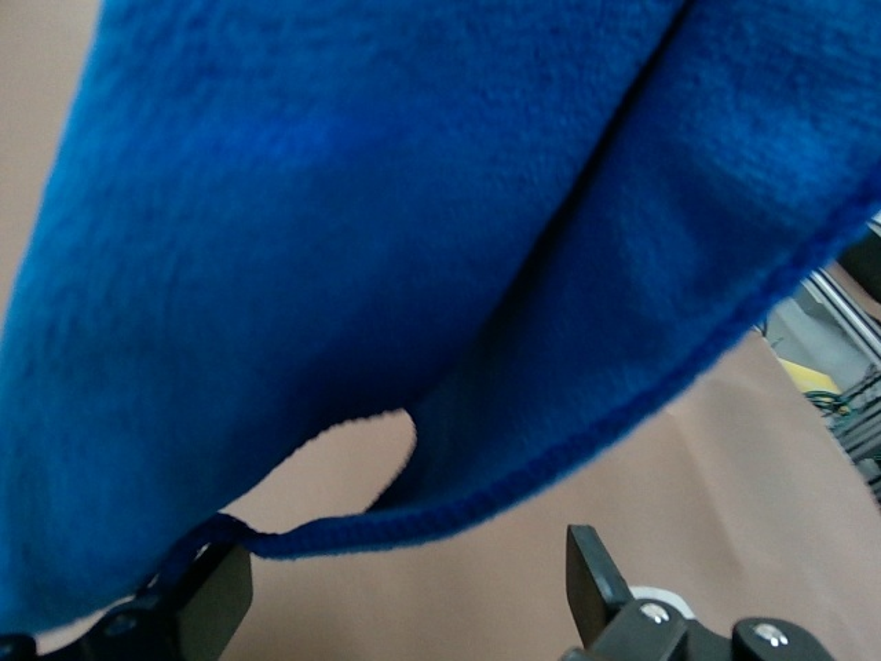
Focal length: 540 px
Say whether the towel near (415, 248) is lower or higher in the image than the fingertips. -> Higher.
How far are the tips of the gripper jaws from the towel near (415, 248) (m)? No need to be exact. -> About 0.11m.
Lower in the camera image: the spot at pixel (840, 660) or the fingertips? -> The spot at pixel (840, 660).
